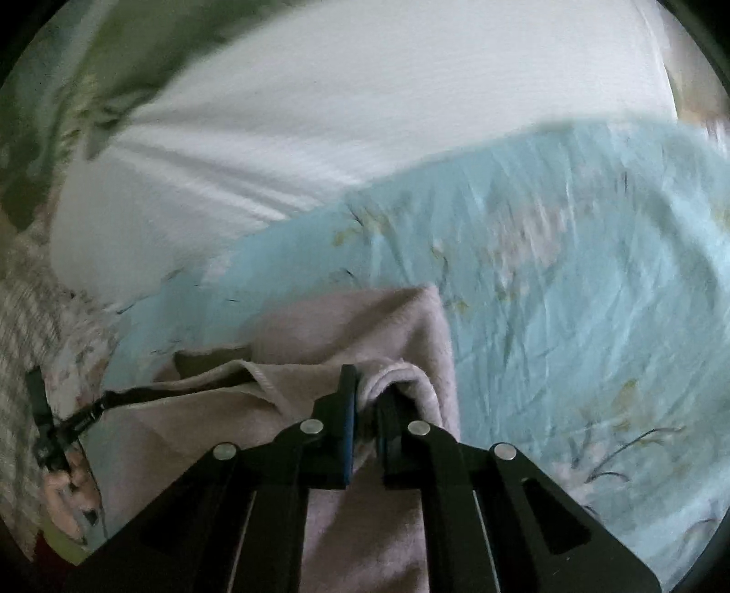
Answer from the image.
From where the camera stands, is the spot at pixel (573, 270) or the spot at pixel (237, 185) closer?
The spot at pixel (573, 270)
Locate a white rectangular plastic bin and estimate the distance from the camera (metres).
I don't see any white rectangular plastic bin in this image.
